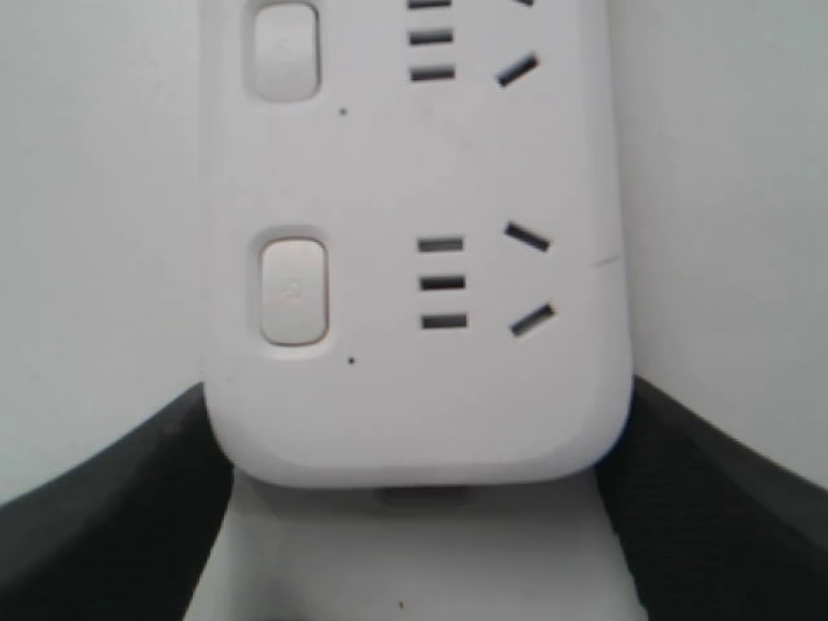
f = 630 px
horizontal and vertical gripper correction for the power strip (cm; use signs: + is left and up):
(0, 4)
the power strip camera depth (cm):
10
